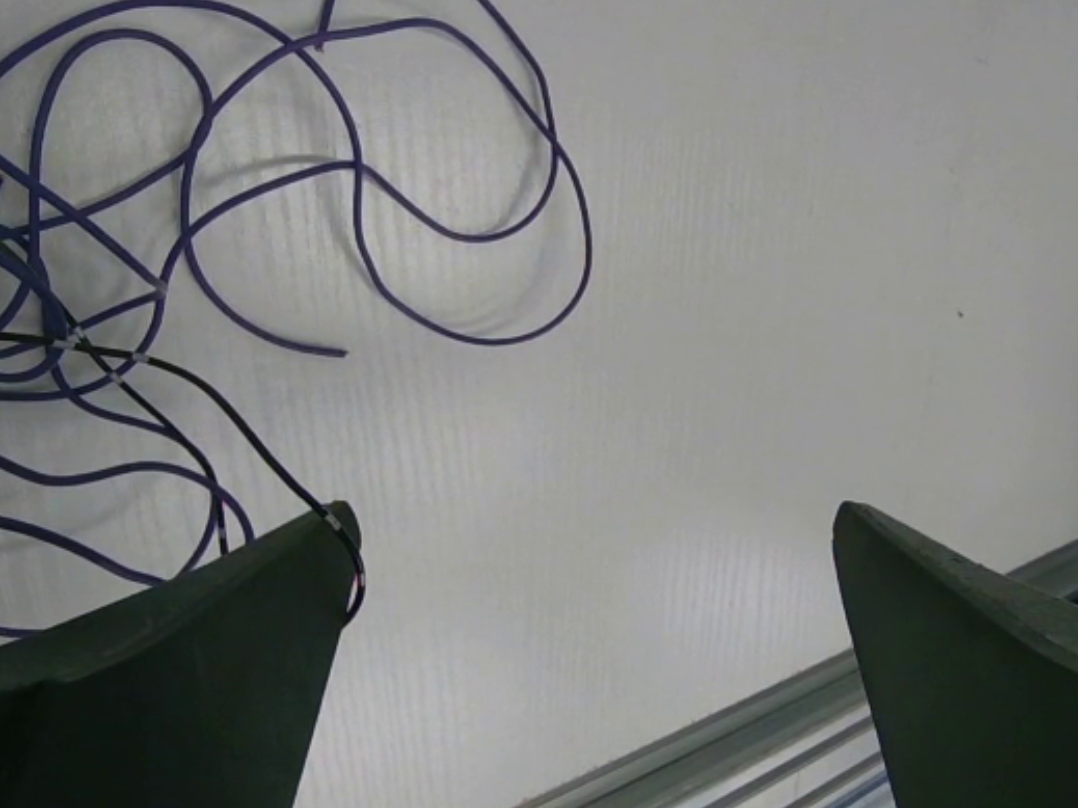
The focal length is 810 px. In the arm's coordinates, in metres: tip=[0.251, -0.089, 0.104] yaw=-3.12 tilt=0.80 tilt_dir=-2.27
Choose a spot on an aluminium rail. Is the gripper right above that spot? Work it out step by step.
Aluminium rail: pixel (804, 748)
Spot straight below the gripper: (375, 415)
Gap right in the picture ≈ 0.208 m
Gap up in the picture ≈ -0.210 m
Picture right, in the arm's axes = (cos(yaw), sin(yaw)) = (cos(-3.12), sin(-3.12)) = (-1.000, -0.022)
Picture up, in the arm's axes = (-sin(yaw), cos(yaw)) = (0.022, -1.000)
Move = gap right × picture right + gap up × picture up = 0.208 × (-1.000, -0.022) + (-0.210) × (0.022, -1.000) = (-0.213, 0.205) m
Goal = tip + move = (0.251, -0.089) + (-0.213, 0.205) = (0.038, 0.116) m
Distance to move = √((-0.213)² + 0.205²) = 0.296 m
Lined up (within 0.02 m)? 0.296 ≥ 0.02, so no
